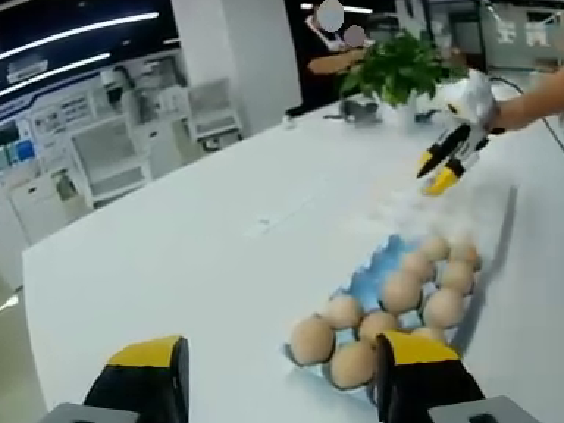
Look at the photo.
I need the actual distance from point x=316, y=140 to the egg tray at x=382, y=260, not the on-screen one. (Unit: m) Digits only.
0.72
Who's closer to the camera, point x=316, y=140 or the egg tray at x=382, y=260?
egg tray at x=382, y=260
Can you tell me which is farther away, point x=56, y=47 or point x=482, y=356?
point x=56, y=47
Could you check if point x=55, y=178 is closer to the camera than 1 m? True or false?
false
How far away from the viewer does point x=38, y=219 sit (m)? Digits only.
1.87
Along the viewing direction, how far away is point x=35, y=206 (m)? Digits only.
1.84
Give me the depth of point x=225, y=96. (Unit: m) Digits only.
2.97
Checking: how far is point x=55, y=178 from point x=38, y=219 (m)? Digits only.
0.36
